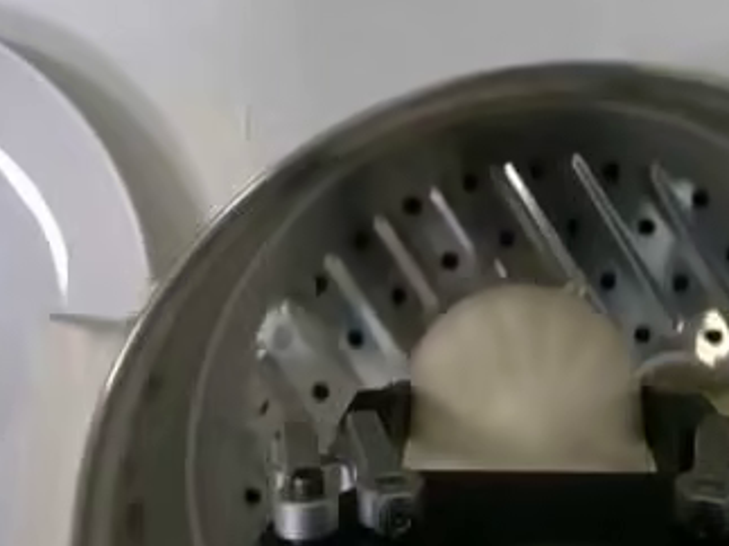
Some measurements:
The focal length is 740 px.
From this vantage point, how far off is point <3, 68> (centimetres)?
42.2
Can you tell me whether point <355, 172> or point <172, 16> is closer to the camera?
point <355, 172>
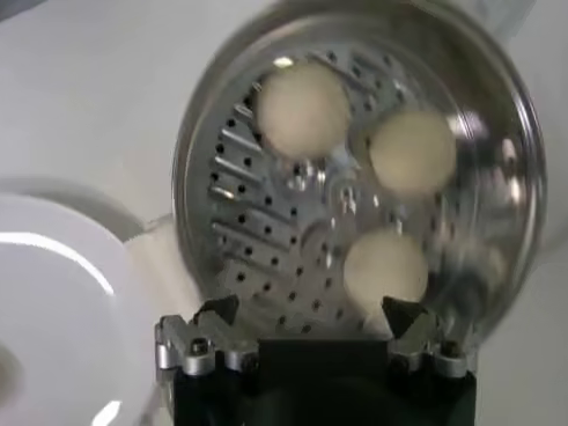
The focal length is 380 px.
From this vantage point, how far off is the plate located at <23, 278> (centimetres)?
41.4
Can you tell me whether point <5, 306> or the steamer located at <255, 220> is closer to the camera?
steamer located at <255, 220>
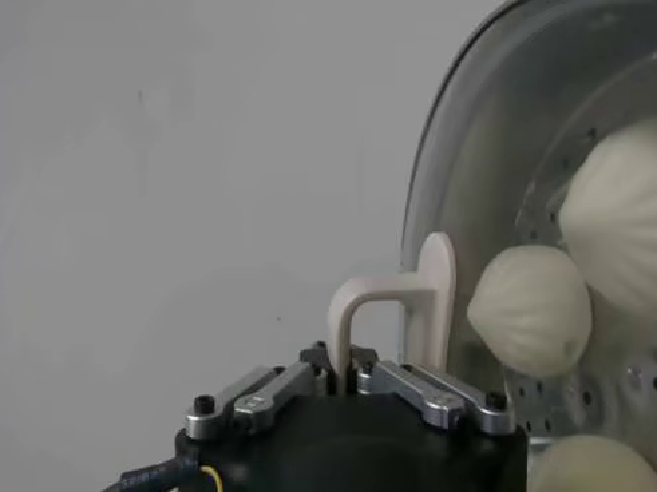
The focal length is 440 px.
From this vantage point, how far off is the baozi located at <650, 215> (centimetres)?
15.1
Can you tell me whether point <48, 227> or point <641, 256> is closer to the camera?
point <641, 256>
